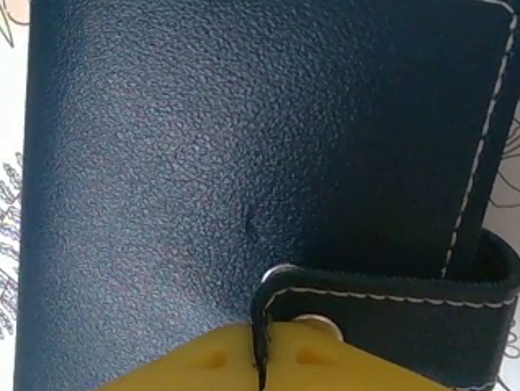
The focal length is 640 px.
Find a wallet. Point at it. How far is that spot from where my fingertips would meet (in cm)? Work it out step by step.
Where the fingertips would meet: at (259, 357), depth ≈ 9.3 cm
Wallet: at (270, 115), depth ≈ 9.4 cm
Forward = object depth - fingertip depth = 9.4 - 9.3 = 0.1 cm
Right of the fingertips ≈ 0.2 cm
Down from the fingertips ≈ -3.5 cm
Straight-line distance = √(forward² + right² + down²) = √(0.1² + 0.2² + (-3.5)²) = 3.5 cm
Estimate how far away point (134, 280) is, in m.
0.106
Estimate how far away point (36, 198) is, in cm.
10.9
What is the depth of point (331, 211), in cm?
9.5
